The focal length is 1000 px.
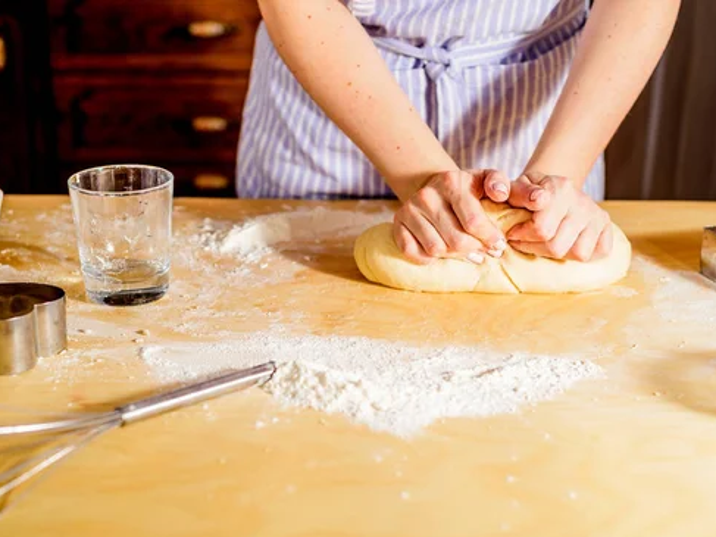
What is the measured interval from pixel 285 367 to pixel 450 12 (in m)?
0.64

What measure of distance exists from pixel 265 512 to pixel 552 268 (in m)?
0.47

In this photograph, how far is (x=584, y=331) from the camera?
3.05 feet

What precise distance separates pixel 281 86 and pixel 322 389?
69 cm

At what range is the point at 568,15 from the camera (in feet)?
4.41

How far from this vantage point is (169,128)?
8.11 ft

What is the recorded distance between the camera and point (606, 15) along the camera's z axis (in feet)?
3.93

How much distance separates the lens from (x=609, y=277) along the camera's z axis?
1.03 metres

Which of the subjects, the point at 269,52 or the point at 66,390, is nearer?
the point at 66,390

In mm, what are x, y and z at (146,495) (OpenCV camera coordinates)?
(-141, 151, 669)

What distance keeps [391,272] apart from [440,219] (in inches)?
2.9

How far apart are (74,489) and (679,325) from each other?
565mm

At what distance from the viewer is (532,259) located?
3.36ft

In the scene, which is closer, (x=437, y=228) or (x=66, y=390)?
(x=66, y=390)

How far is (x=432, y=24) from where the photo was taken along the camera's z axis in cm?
129

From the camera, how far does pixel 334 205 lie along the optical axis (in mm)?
1296

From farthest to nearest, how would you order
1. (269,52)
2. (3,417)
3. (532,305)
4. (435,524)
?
(269,52) → (532,305) → (3,417) → (435,524)

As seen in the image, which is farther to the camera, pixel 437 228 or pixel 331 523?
pixel 437 228

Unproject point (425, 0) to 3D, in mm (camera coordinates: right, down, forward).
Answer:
(87, -346, 1295)

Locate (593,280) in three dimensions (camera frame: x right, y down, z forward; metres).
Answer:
(0.24, 0.01, 1.02)

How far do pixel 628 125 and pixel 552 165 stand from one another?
0.96m

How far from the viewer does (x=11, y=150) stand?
2.49 metres

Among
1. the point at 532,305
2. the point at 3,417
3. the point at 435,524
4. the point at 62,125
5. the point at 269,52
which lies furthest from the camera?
the point at 62,125
